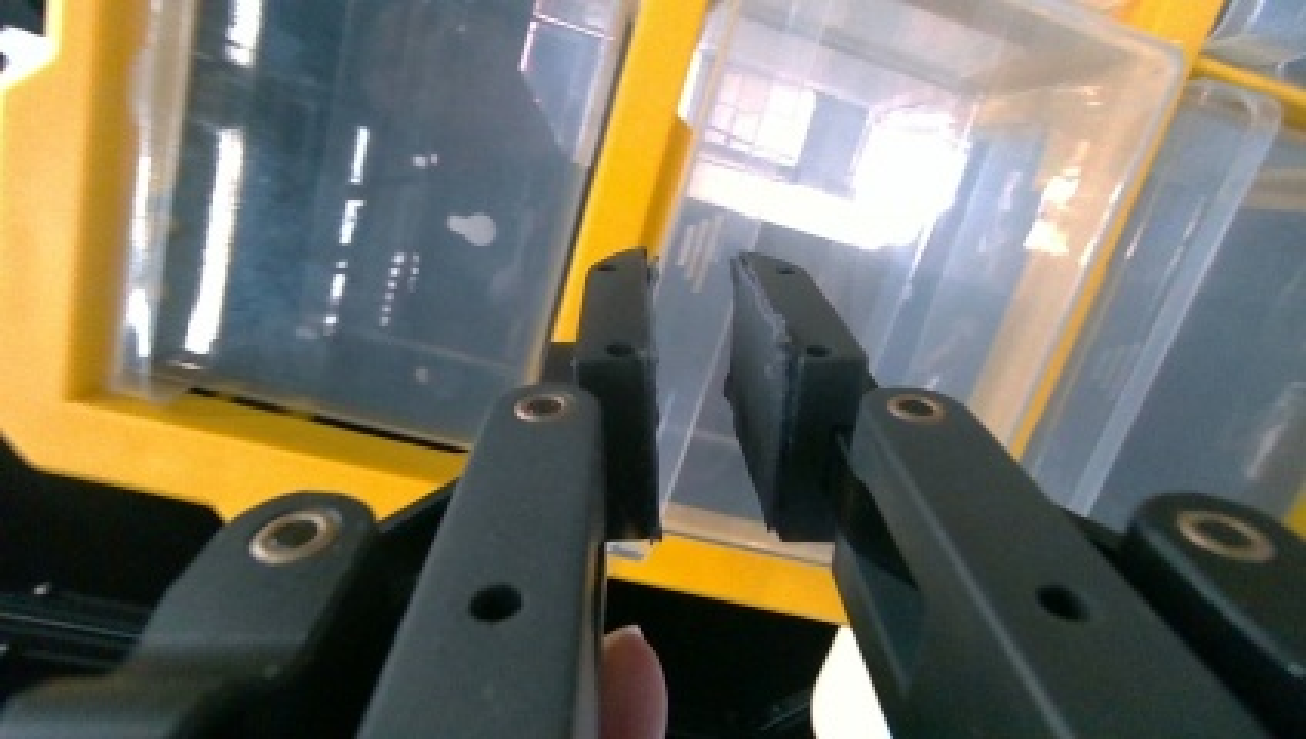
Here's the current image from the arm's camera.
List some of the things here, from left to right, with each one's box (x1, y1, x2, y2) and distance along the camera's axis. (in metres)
- yellow plastic frame: [0, 0, 1220, 622]; 0.111 m
- clear plastic bin: [120, 0, 628, 446]; 0.133 m
- clear plastic bin: [1026, 80, 1306, 527]; 0.151 m

